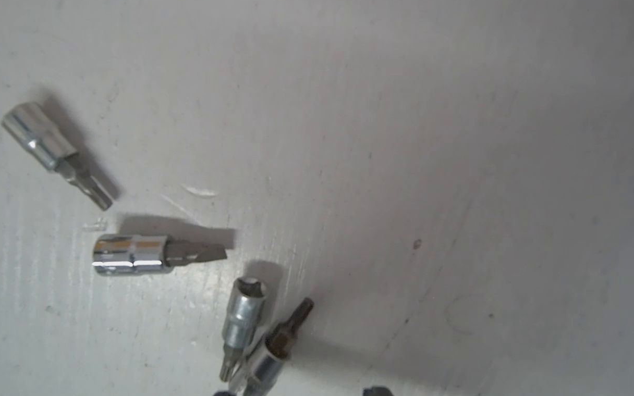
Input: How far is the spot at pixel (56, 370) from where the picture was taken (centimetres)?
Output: 10.8
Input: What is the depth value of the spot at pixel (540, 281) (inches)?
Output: 4.2
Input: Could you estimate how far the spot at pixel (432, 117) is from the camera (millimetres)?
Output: 95
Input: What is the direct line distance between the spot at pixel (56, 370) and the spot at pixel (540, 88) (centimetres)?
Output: 16.5
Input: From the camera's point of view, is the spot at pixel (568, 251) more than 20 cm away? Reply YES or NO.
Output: NO
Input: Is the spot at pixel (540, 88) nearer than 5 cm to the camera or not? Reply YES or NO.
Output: NO
